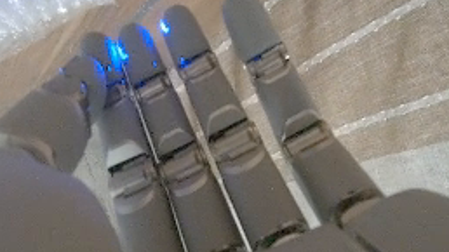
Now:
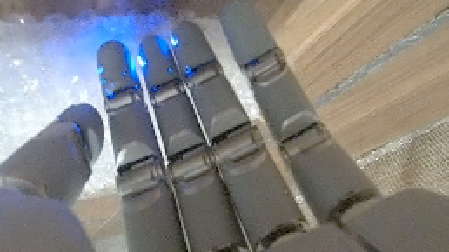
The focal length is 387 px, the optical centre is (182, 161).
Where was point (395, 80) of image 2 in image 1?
out of view
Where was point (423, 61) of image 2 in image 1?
out of view
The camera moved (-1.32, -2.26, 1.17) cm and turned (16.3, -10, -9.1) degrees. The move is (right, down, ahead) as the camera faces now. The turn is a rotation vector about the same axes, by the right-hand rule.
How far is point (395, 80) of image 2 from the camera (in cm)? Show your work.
In image 1: out of view, so can't triangulate
Depth ~ 29.7 cm
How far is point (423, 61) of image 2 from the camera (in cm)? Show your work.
In image 1: out of view, so can't triangulate
Depth ~ 27.2 cm
